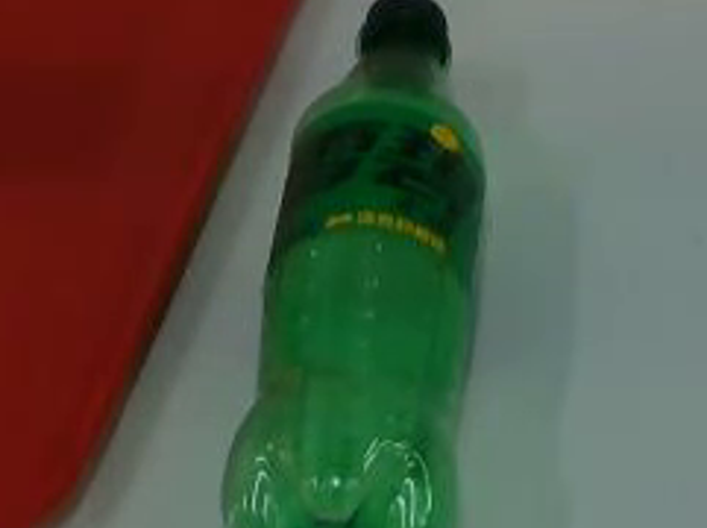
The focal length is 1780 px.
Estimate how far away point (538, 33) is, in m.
0.663
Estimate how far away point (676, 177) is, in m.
0.609
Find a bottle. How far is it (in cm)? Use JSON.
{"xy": [341, 467], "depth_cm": 46.2}
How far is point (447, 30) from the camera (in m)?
0.606
